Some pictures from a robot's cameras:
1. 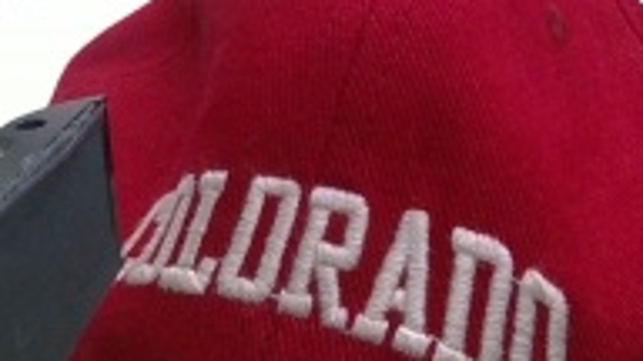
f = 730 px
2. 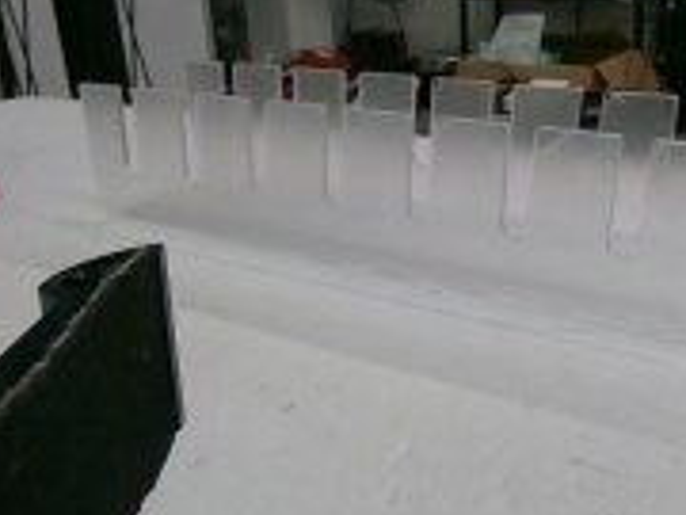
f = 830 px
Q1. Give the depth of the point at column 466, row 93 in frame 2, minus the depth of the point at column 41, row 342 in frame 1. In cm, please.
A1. 26.3 cm.

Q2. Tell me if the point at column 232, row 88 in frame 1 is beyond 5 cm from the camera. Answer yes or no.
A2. Yes.

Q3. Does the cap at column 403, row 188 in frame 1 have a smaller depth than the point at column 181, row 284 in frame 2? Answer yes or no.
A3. Yes.

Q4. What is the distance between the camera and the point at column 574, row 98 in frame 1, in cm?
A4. 12.1 cm.

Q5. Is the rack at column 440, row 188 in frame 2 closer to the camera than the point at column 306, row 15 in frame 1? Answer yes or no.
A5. No.

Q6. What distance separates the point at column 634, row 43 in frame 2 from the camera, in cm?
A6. 283.1 cm.

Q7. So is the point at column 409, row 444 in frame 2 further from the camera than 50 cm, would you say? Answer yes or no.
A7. No.

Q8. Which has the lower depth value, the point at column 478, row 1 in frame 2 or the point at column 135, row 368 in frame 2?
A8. The point at column 135, row 368 in frame 2.

